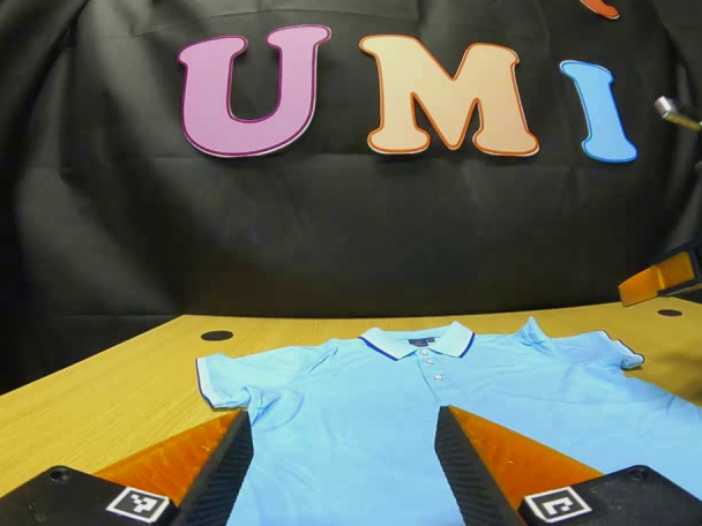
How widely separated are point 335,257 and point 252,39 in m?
0.536

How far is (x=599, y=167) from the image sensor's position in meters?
0.618

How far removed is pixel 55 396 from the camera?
0.281 m

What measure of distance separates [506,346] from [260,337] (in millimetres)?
363

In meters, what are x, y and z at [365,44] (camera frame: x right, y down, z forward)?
(0.029, -0.485, 0.604)

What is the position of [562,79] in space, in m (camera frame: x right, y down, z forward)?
(0.465, -0.457, 0.615)

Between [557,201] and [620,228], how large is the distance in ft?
0.574

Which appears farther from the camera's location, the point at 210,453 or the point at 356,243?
the point at 356,243

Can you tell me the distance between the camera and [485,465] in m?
0.087

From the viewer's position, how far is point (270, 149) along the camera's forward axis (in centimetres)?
62.1

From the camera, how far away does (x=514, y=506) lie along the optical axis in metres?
0.062

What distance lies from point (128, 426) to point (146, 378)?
11.7cm

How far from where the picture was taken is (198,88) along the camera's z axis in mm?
605

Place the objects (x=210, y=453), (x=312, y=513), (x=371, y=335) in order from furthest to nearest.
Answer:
(x=371, y=335)
(x=312, y=513)
(x=210, y=453)

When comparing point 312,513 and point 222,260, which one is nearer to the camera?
point 312,513

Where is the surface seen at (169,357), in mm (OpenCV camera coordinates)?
(-250, 147, 450)

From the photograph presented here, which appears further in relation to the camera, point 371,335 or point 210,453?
point 371,335

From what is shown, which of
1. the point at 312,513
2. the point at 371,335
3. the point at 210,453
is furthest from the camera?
the point at 371,335

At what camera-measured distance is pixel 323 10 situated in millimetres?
601

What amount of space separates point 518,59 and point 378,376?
74.6 centimetres

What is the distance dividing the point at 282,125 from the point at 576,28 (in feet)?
2.601

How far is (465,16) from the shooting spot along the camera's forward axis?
60.7 centimetres

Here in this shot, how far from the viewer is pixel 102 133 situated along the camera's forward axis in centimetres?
59.3
